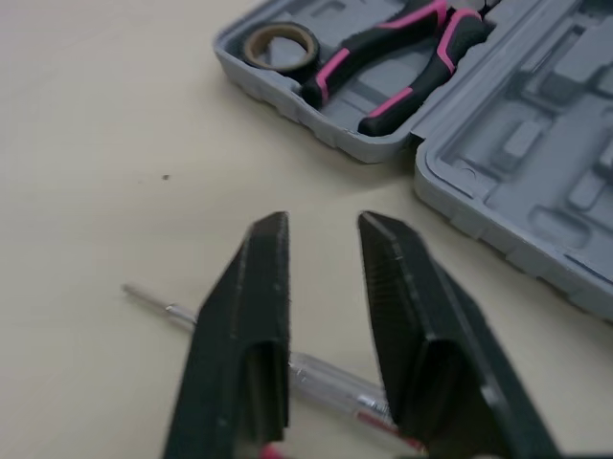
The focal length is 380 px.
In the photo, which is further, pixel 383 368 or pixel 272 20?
pixel 272 20

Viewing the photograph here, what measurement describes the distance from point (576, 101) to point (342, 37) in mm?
128

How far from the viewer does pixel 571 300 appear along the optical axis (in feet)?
0.479

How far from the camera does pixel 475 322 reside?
0.061m

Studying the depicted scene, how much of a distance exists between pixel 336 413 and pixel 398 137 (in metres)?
0.125

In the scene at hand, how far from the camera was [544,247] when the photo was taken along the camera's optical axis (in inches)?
5.67

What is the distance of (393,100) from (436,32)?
7.3cm

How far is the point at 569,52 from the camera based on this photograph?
0.657 feet

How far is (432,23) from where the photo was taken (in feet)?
0.730

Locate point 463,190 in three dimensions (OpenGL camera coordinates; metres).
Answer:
(0.063, 0.016, -0.152)

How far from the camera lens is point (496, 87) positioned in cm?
18.6

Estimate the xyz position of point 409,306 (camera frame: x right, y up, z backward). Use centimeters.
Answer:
(1.7, -1.3, -6.2)

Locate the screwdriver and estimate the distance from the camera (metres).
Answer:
[321, 375], 0.135 metres

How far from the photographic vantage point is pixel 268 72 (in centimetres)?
20.3

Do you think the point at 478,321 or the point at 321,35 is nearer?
the point at 478,321

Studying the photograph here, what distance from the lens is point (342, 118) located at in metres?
0.194

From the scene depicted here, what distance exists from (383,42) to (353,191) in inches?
3.91

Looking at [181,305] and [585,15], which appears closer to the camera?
[181,305]
